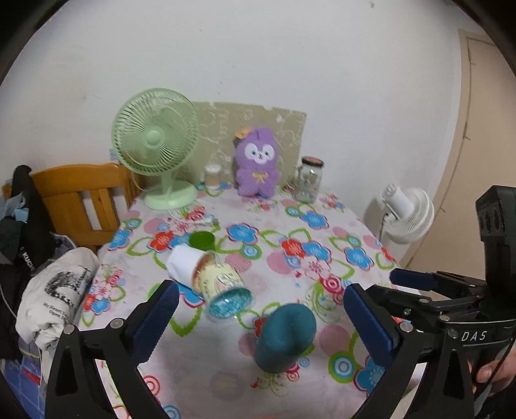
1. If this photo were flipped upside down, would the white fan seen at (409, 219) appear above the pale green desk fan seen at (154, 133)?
yes
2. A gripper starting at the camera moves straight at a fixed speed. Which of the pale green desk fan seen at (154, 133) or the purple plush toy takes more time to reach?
the purple plush toy
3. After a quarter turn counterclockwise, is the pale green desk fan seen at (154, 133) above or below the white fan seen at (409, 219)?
below
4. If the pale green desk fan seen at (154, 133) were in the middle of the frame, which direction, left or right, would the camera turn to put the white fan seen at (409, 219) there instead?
right
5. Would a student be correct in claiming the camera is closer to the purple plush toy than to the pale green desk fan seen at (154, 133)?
no
